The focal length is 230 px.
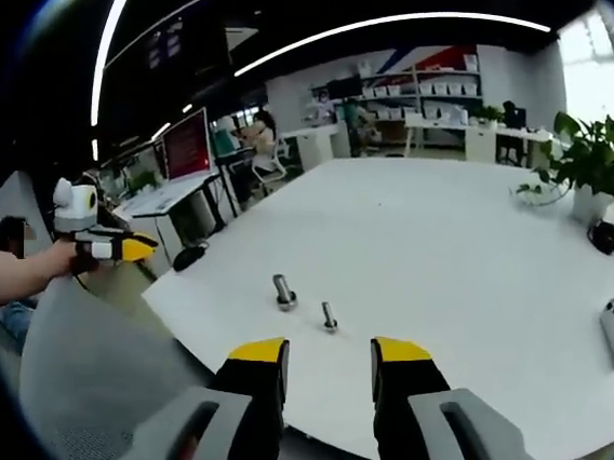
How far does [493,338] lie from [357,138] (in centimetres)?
474.0

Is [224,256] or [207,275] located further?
[224,256]

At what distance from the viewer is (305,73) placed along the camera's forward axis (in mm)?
5220

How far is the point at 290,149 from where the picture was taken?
13.518ft

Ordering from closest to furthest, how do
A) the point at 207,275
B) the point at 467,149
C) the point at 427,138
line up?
the point at 207,275
the point at 467,149
the point at 427,138

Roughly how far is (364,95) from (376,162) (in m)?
5.153

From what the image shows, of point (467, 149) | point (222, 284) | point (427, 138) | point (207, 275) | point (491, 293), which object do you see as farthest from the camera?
point (427, 138)

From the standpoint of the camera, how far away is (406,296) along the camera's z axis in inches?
13.44

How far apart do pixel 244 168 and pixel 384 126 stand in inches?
146.60

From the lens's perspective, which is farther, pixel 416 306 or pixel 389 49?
pixel 389 49

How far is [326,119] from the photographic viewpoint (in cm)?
522.1

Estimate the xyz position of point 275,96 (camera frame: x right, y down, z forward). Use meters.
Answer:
(-0.964, -3.894, 5.830)

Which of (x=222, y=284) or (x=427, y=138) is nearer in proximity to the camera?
(x=222, y=284)

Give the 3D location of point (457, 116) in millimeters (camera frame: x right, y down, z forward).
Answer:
(2102, -1656, 2436)

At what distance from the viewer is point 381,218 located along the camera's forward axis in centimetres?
58.2

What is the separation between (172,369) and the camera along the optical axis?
29.4 cm

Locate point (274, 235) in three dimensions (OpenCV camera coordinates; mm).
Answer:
(-91, 16, 630)

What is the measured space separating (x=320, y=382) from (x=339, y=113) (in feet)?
15.001

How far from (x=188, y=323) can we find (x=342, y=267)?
338mm

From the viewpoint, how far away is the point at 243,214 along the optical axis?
2.779ft

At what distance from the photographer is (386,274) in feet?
1.307

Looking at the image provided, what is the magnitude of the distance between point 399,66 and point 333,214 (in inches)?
224.26

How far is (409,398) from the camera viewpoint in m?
0.050
